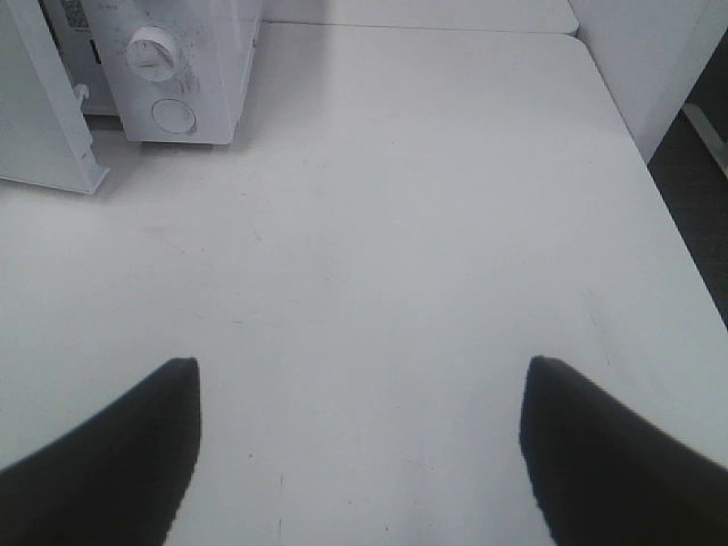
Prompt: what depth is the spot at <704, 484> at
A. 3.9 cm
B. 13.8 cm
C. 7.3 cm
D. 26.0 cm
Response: C

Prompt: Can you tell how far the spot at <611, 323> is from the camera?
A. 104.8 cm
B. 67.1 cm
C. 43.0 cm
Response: C

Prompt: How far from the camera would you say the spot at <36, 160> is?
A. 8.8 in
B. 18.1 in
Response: B

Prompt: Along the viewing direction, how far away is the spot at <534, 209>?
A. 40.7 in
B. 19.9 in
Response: B

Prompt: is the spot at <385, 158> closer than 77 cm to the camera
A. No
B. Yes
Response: B

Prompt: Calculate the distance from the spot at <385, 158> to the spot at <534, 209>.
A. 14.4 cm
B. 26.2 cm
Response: A

